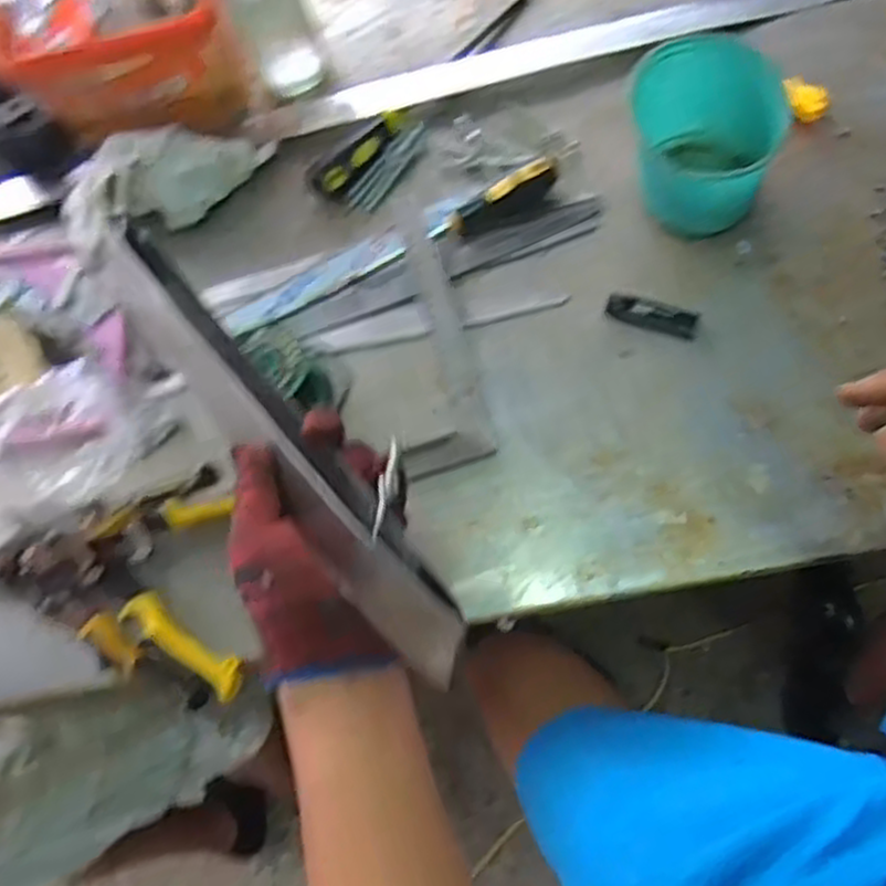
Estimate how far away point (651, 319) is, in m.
0.685
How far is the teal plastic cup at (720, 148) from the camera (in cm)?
68.9
